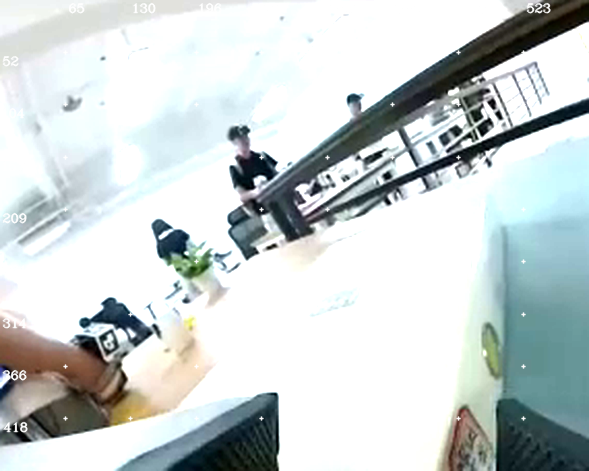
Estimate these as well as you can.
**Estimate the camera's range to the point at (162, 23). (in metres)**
I'd estimate 3.37 m.

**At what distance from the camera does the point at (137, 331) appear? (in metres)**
Somewhere near 3.99 m.

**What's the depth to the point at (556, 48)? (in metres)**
3.99 m from the camera.

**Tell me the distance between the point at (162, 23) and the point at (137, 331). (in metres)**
My estimate is 3.72 m.

